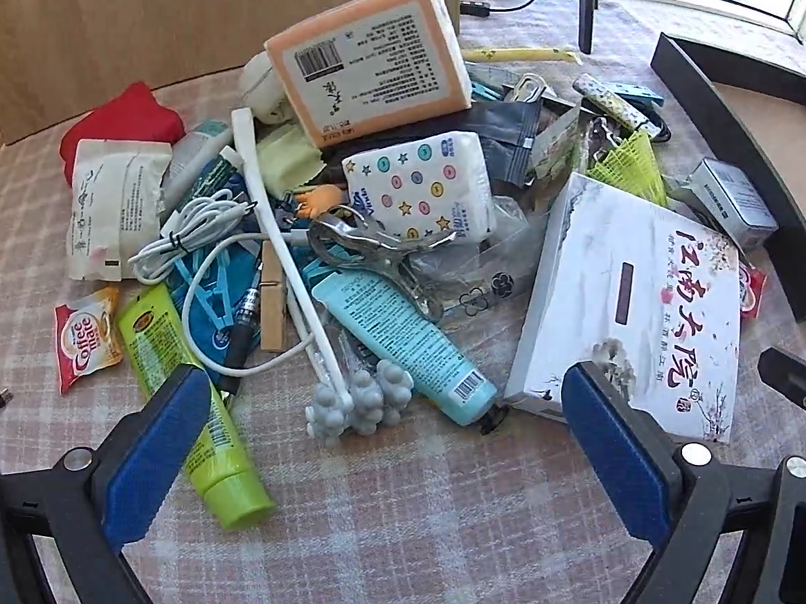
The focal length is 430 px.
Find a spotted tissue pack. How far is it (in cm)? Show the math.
Pixel: (422, 187)
Opposite edges: (408, 142), (429, 234)
Span in pixels = sqrt((429 - 408)**2 + (234 - 142)**2) = 94 px
True span ~ 4.7 cm
Depth = focal length * true span / span in pixels = 430 * 4.7 / 94 = 21.5 cm
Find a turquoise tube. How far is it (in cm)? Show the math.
Pixel: (408, 333)
Opposite edges: (381, 359), (420, 314)
Span in pixels = sqrt((420 - 381)**2 + (359 - 314)**2) = 60 px
True span ~ 2.9 cm
Depth = focal length * true span / span in pixels = 430 * 2.9 / 60 = 20.8 cm
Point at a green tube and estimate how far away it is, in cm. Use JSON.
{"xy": [225, 467], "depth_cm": 16.0}
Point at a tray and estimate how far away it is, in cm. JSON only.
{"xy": [733, 132], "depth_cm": 26.9}
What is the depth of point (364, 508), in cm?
17.0
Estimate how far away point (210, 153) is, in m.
0.28
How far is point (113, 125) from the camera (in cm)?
27.7
